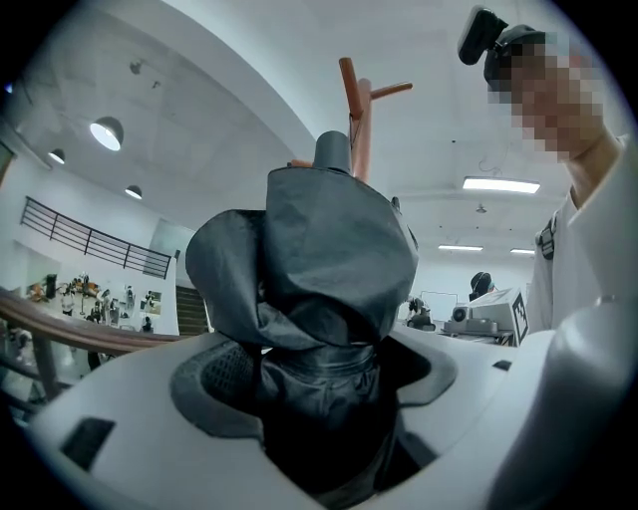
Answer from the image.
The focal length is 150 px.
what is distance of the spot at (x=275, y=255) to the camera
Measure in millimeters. 69
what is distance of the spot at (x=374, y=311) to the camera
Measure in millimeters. 68
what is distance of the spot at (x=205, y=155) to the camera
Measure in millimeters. 2536
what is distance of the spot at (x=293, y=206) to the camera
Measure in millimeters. 69
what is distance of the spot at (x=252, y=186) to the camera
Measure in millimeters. 3660
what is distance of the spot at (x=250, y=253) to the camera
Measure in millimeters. 69
